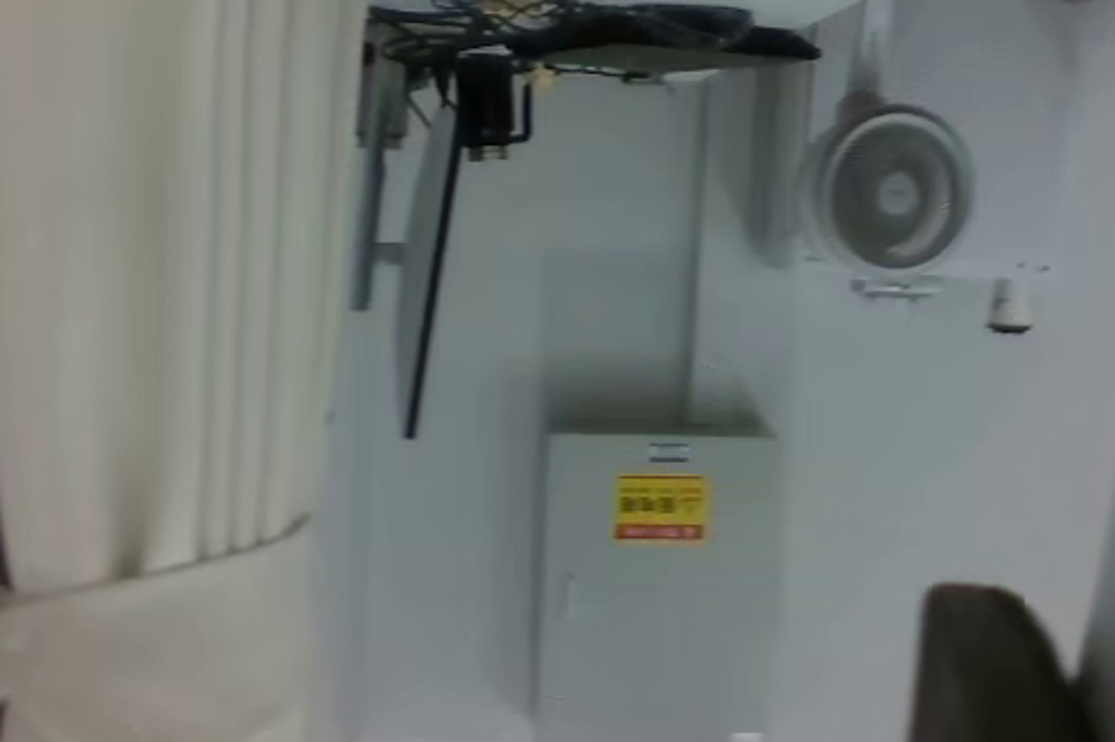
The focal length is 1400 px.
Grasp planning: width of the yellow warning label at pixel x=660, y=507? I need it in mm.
140
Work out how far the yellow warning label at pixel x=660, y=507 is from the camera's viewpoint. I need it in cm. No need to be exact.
213
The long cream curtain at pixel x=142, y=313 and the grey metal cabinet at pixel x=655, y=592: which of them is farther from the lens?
grey metal cabinet
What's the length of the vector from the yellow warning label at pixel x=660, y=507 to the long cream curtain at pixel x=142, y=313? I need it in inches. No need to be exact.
62
